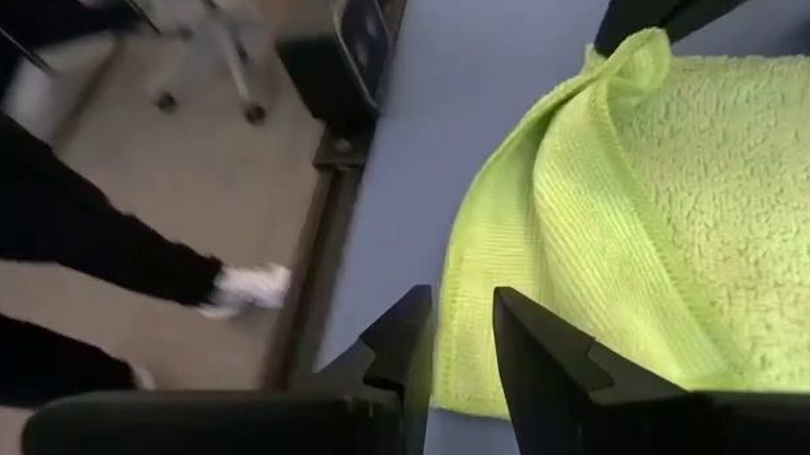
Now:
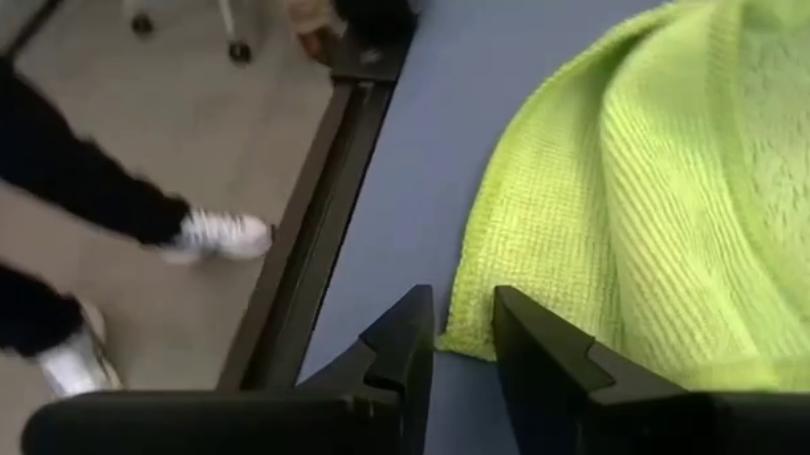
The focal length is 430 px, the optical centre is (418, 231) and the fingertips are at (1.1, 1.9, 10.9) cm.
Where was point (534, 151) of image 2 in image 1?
[489, 215]
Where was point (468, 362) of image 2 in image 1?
[453, 416]
